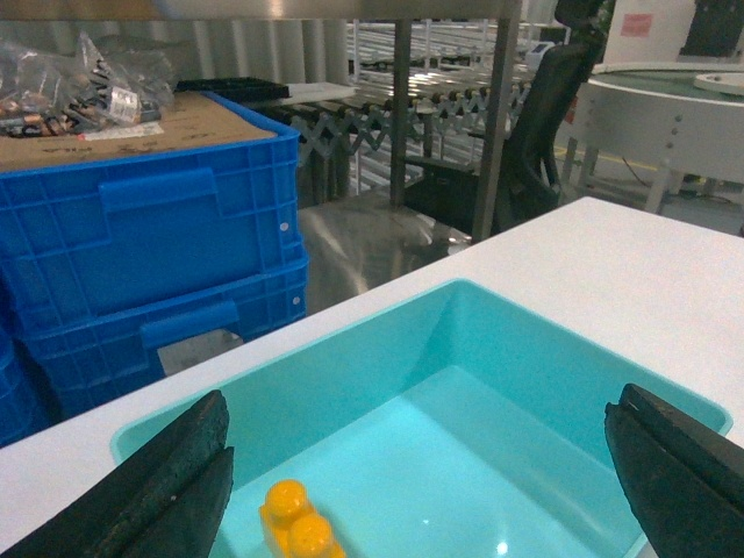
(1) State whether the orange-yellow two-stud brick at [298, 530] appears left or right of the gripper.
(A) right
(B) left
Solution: (B)
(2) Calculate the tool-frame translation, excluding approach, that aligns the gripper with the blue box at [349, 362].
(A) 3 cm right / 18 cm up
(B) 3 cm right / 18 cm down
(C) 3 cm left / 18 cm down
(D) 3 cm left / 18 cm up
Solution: (C)
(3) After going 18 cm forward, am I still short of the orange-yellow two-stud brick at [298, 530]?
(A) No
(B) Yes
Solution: (A)
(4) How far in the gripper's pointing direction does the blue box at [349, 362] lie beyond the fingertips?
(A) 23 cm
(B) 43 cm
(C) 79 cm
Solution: (A)
